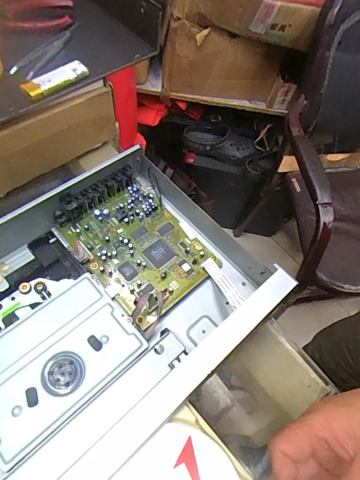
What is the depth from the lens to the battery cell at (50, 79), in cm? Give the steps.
Opposite edges: (24, 93), (85, 67)
Actual span across the view ≈ 7.8 cm
Span in pixels = √((85 − 24)² + (93 − 67)²) = 66 px
Focal length ≈ 320 px
Depth = focal length × actual span / span in pixels = 320 × 7.8 / 66 = 37.8 cm
